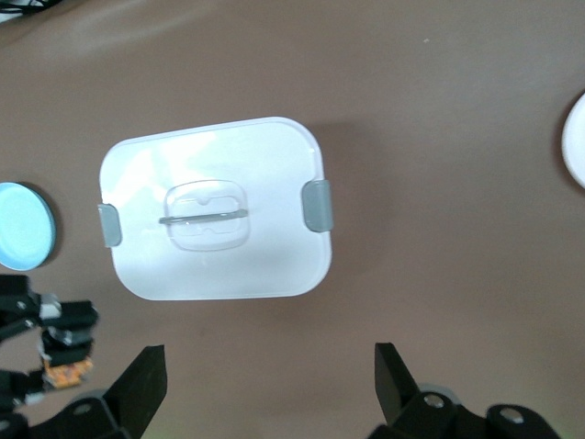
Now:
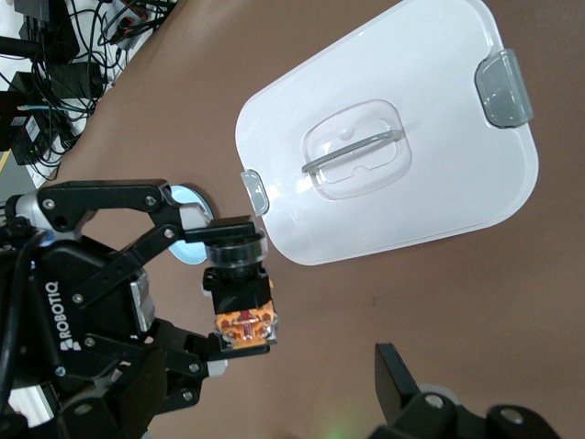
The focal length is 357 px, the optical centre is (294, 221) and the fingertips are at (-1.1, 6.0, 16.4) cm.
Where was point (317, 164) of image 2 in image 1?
[173, 219]
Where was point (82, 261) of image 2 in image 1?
out of view
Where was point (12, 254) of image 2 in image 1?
out of view
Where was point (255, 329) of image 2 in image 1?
[76, 374]
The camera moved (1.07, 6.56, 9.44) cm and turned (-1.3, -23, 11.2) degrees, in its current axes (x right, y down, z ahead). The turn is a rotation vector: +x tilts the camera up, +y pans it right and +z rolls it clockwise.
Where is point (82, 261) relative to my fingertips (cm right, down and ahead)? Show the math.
Same point in image 1: out of view, so can't triangulate
Estimated depth ≈ 20.8 cm
Right of the camera ≈ -12.5 cm
Down from the camera ≈ 2.3 cm
From the fingertips = (right, down, depth) - fingertips = (-12.5, 2.3, 20.8) - (-1.1, 6.0, 16.4) = (-11.4, -3.7, 4.4) cm
If I closed now, would that point be between the fingertips? no
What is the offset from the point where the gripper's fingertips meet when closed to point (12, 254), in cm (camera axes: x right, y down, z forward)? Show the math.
Same point in image 1: out of view, so can't triangulate
Estimated depth ≈ 20.1 cm
Right of the camera ≈ -16.1 cm
Down from the camera ≈ 1.9 cm
From the fingertips = (right, down, depth) - fingertips = (-16.1, 1.9, 20.1) - (-1.1, 6.0, 16.4) = (-15.0, -4.1, 3.7) cm
If I closed now, would that point be between the fingertips? no
